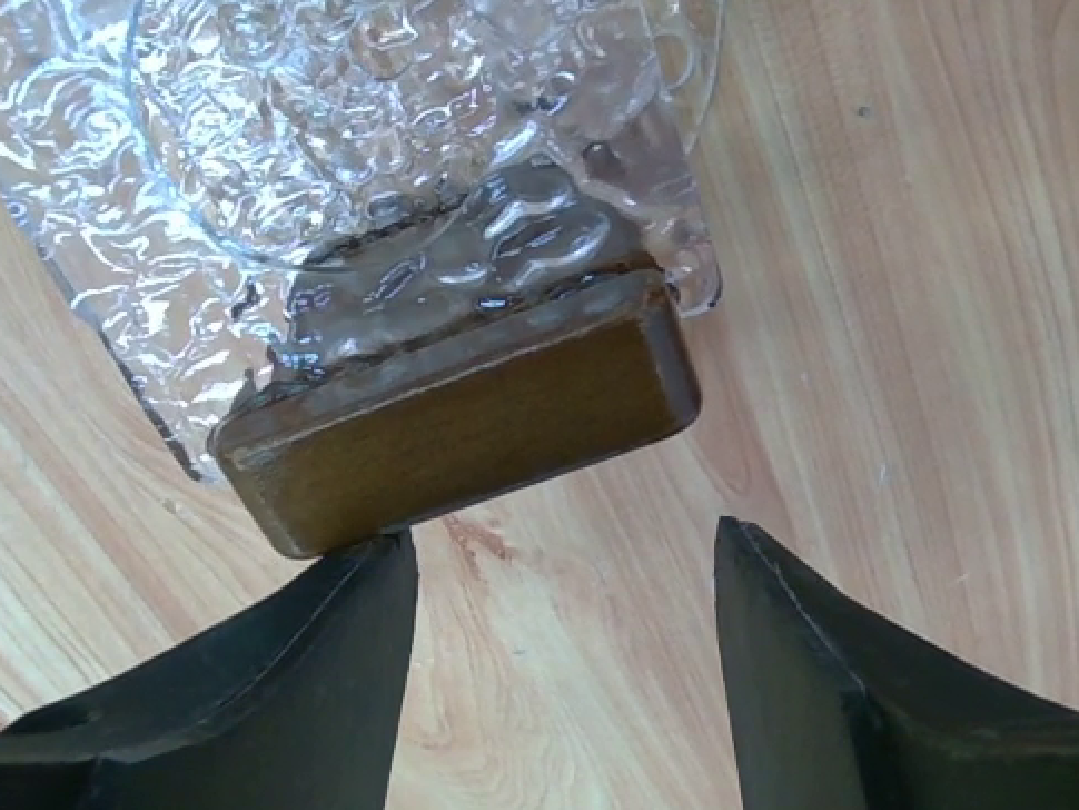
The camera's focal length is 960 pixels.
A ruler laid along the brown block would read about 56 mm.
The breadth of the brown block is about 20 mm.
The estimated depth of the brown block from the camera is 113 mm.
